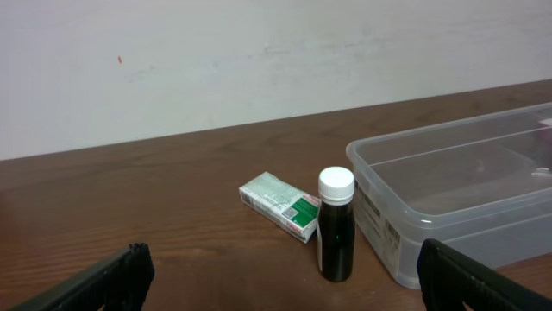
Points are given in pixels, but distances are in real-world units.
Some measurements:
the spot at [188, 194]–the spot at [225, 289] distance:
18.2 cm
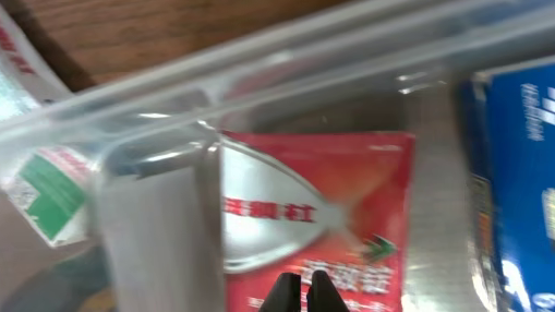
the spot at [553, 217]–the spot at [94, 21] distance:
21.0 cm
